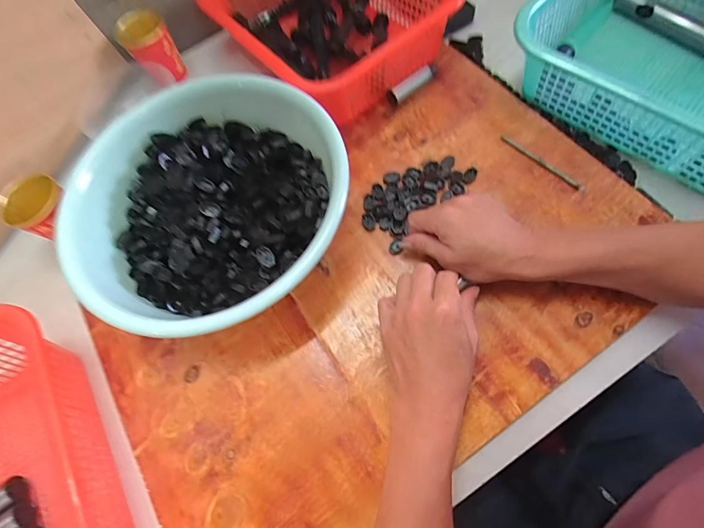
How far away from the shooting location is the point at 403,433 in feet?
0.978

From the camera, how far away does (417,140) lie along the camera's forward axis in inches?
18.93

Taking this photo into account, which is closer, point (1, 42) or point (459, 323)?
point (459, 323)

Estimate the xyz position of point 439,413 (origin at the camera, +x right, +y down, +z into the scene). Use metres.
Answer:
(0.073, 0.124, 0.305)

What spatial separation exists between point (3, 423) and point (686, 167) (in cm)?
80.5

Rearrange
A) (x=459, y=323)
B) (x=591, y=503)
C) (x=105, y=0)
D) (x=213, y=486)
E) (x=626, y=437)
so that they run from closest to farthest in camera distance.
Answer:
(x=459, y=323) → (x=213, y=486) → (x=591, y=503) → (x=626, y=437) → (x=105, y=0)

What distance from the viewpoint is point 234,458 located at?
36.5 cm

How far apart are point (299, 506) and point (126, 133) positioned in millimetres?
439

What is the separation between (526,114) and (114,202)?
0.520 metres

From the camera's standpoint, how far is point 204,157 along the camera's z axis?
430mm

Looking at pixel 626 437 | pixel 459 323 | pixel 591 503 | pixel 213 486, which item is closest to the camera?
pixel 459 323

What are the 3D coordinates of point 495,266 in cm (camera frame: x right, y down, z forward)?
(13.8, 0.3, 35.3)

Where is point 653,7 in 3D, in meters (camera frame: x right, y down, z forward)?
(0.413, -0.352, 0.504)

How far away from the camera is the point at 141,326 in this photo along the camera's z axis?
0.328 m

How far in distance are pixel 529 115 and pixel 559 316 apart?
26.3 centimetres

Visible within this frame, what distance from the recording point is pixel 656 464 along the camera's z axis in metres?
0.416

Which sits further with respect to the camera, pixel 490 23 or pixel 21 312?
pixel 490 23

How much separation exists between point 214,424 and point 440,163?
39.4cm

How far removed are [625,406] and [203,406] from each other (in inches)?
21.28

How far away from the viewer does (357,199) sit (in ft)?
1.499

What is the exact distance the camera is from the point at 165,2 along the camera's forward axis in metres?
0.542

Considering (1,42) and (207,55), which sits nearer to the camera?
(1,42)

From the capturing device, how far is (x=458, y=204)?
364 mm
